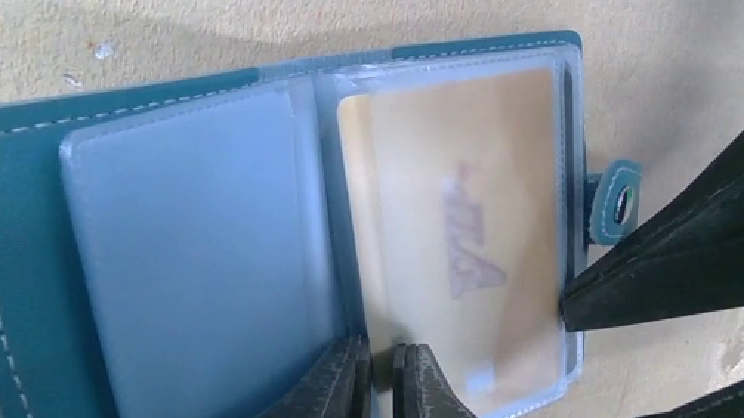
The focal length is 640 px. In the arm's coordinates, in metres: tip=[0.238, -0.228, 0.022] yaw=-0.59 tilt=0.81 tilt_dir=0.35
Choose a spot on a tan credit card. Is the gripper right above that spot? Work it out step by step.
Tan credit card: at (447, 145)
Where the gripper would land: (352, 333)
Gap right in the image ≈ 0.012 m
Gap up in the image ≈ 0.047 m
Image right, in the arm's axes = (cos(yaw), sin(yaw)) = (cos(-0.59), sin(-0.59)) = (0.831, -0.556)
Image up, in the arm's axes = (-sin(yaw), cos(yaw)) = (0.556, 0.831)
Move = gap right × image right + gap up × image up = 0.012 × (0.831, -0.556) + 0.047 × (0.556, 0.831) = (0.036, 0.032) m
Goal = tip + move = (0.238, -0.228) + (0.036, 0.032) = (0.274, -0.196) m
Distance to move = √(0.036² + 0.032²) = 0.048 m
Lined up (within 0.02 m)? 0.048 ≥ 0.02, so no
